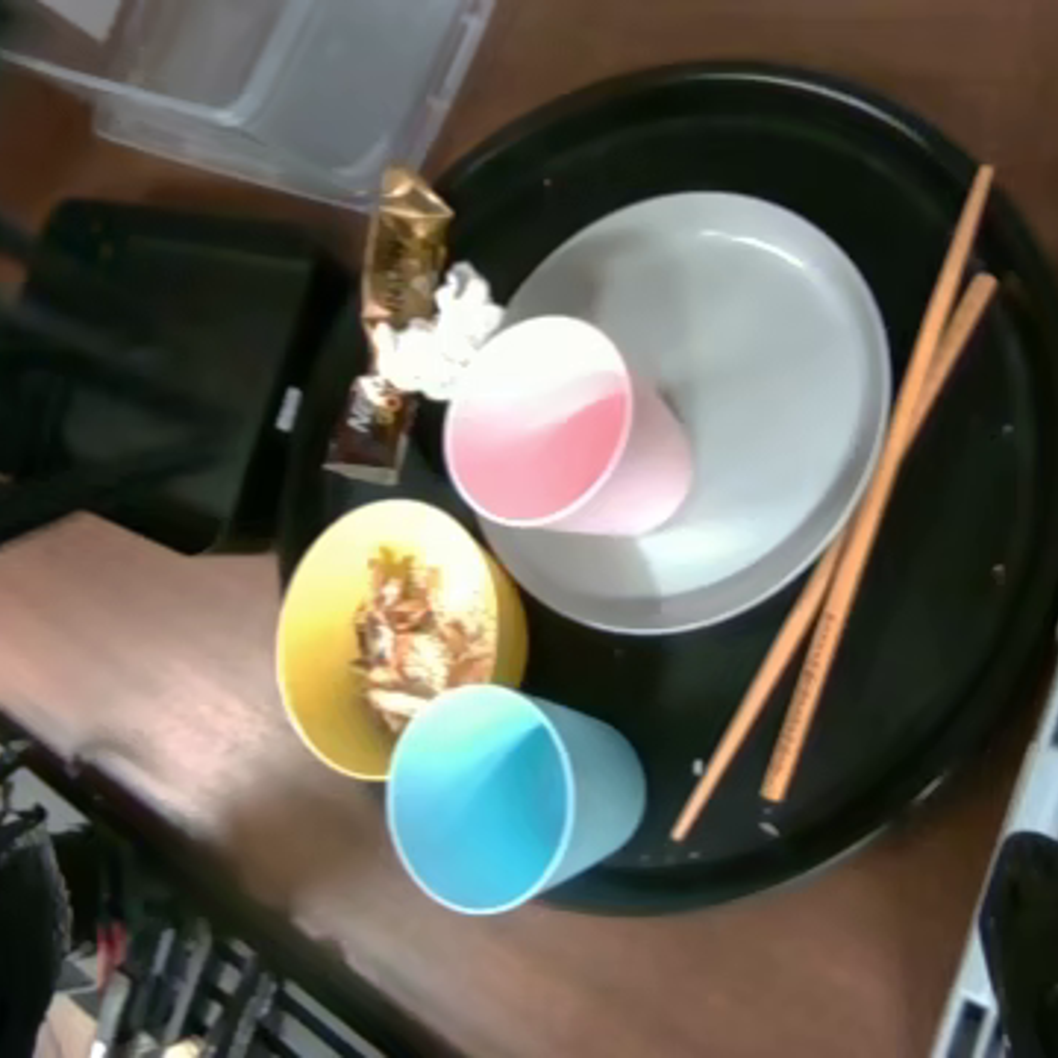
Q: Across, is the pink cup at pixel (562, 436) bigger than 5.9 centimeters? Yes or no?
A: Yes.
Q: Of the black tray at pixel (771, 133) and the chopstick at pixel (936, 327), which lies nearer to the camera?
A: The chopstick.
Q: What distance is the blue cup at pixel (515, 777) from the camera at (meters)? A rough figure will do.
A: 0.39 meters.
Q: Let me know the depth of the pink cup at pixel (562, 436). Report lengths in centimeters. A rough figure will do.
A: 37 centimeters.
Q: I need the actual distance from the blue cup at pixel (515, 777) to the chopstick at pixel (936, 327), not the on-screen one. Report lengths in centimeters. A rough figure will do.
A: 23 centimeters.
